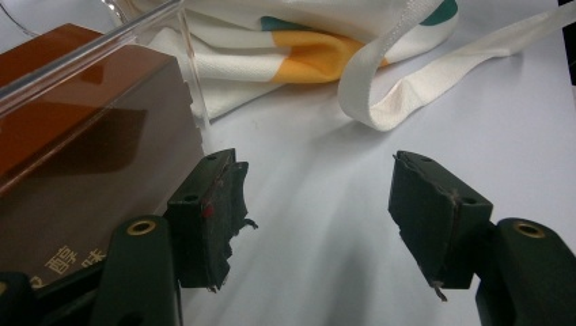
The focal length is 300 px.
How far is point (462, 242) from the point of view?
70mm

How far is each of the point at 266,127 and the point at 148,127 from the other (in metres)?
0.076

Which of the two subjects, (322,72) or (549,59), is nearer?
(322,72)

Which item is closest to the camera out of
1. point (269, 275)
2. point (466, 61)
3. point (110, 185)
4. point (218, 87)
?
point (110, 185)

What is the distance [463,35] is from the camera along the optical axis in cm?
23.5

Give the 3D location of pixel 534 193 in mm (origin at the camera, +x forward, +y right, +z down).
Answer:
(142, 120, 15)

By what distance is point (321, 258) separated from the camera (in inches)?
4.63

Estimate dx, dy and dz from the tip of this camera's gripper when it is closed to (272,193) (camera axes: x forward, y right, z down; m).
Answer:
(0.022, -0.017, 0.006)

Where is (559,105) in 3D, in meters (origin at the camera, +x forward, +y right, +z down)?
(0.186, 0.172, -0.037)

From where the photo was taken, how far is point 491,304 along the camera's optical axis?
0.207 feet

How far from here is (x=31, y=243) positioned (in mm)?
71

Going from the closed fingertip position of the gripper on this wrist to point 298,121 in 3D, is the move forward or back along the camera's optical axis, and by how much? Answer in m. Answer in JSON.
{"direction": "forward", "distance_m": 0.052}

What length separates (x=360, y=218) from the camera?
130mm

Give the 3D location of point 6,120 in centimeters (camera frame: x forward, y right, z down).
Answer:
(7.3, -7.0, -1.1)

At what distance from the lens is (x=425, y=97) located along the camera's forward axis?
17.8 centimetres

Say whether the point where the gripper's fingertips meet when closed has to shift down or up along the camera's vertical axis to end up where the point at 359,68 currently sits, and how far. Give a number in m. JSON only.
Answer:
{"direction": "up", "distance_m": 0.049}

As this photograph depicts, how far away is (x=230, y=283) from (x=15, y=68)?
9.6cm

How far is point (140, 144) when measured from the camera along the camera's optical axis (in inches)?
3.70

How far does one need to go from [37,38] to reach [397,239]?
151 millimetres

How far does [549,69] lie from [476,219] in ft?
0.717

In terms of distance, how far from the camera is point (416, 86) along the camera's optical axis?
0.592 feet

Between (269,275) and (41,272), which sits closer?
(41,272)

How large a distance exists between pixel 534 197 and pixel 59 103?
19.3cm

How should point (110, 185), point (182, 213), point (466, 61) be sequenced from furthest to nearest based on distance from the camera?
point (466, 61) > point (110, 185) > point (182, 213)

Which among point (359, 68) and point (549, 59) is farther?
point (549, 59)

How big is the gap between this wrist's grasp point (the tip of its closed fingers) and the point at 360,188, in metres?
0.036

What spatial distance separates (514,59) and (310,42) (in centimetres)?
16.8
